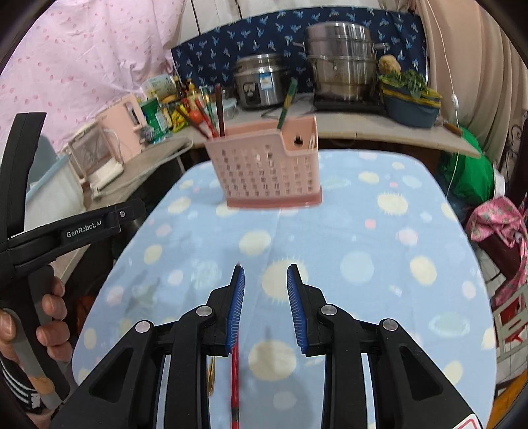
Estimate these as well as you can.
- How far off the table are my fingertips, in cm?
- The tips are 12.6 cm up.
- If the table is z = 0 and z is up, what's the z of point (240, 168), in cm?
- It's 8.5 cm up.
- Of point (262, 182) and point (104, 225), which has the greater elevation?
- Point (104, 225) is higher.
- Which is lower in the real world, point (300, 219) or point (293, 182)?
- It's point (300, 219).
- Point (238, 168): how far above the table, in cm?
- It's 8.6 cm up.
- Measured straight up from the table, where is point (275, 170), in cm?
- Its height is 7.8 cm.
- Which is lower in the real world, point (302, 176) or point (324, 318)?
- Point (302, 176) is lower.
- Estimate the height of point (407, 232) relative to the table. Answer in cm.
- Its height is 0.0 cm.
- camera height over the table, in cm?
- It's 23.9 cm up.
